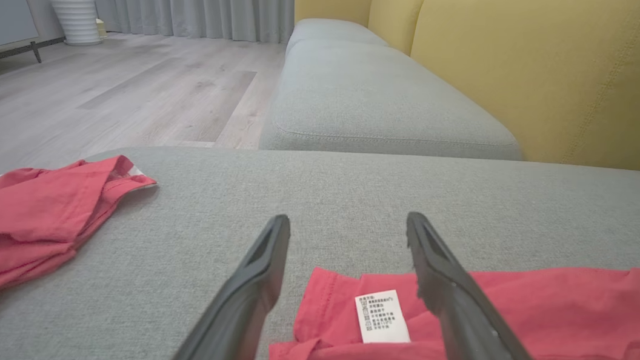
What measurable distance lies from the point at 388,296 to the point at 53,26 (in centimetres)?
360.0

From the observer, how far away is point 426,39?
1.294 metres

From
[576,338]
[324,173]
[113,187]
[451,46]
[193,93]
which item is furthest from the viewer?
[193,93]

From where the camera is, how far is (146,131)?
4.323 ft

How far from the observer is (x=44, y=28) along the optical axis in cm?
253.3

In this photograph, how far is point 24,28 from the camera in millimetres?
1991

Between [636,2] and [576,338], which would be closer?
[576,338]

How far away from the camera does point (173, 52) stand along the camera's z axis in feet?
8.842

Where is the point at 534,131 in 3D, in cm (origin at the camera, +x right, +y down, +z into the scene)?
(48.5, -11.2, 62.8)

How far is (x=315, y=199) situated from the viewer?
0.305m

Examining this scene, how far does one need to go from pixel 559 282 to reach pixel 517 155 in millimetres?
521

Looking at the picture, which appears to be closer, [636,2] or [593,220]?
[593,220]

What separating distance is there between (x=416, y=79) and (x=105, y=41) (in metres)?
3.217

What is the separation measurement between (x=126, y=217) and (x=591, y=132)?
0.758m

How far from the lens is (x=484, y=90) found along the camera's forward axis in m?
0.826

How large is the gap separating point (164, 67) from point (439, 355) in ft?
8.435

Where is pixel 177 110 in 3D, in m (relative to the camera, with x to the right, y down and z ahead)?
(-0.701, -0.341, 1.534)

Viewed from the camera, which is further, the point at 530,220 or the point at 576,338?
the point at 530,220

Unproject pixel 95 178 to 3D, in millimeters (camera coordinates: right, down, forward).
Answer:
(-204, -1, 281)

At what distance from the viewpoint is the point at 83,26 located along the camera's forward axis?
105.04 inches

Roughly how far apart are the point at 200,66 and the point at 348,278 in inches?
96.80

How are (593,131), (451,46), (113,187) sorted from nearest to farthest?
(113,187)
(593,131)
(451,46)

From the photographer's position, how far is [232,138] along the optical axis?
4.291 feet
